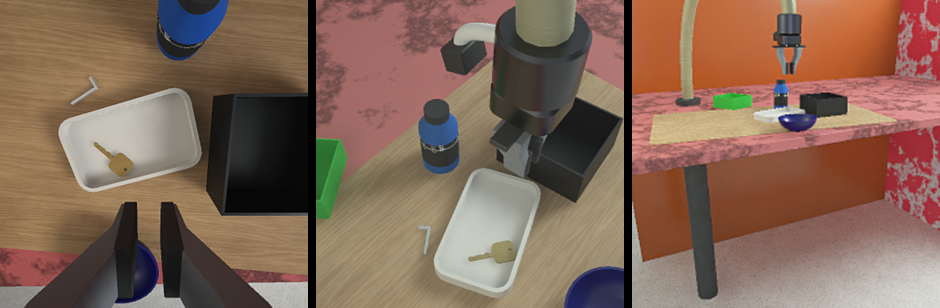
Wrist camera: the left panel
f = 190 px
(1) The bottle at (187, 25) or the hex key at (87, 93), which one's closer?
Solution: The bottle is the nearer one.
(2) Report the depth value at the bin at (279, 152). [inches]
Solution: 9.0 inches from the camera.
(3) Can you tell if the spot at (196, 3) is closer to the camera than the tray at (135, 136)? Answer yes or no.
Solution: yes
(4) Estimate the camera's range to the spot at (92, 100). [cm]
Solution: The depth is 21.2 centimetres.
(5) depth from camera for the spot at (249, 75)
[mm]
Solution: Estimated at 207 millimetres.
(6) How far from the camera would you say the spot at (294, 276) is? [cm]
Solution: Depth: 28.4 centimetres.
